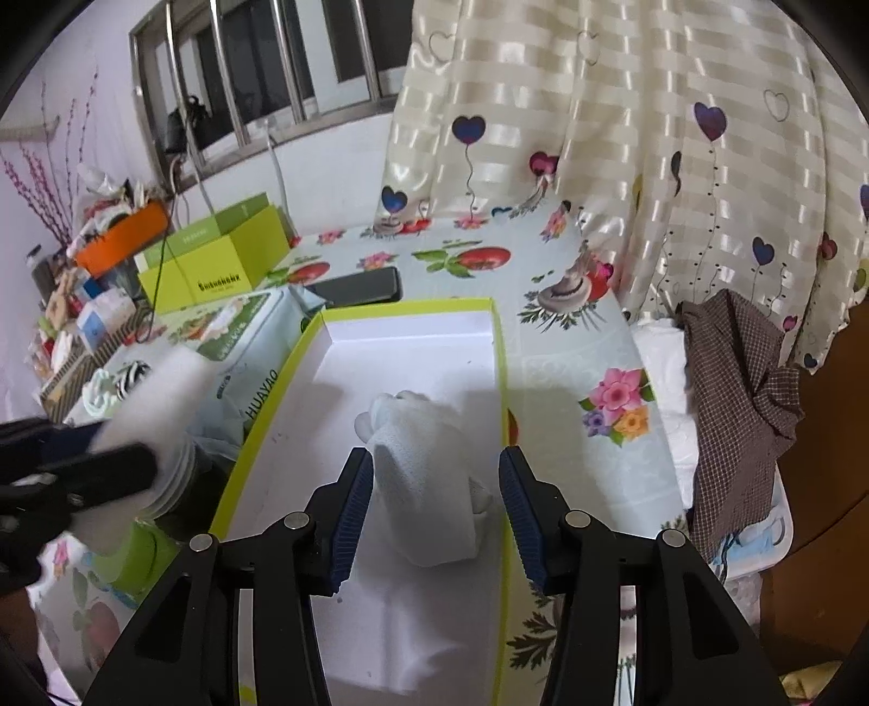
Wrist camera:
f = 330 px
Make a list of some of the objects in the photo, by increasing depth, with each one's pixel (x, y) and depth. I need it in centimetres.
white open box: [397, 632]; 12.2 cm
wet wipes package: [252, 335]; 21.6 cm
black smartphone: [382, 285]; 35.0 cm
yellow-green box: [234, 263]; 40.6 cm

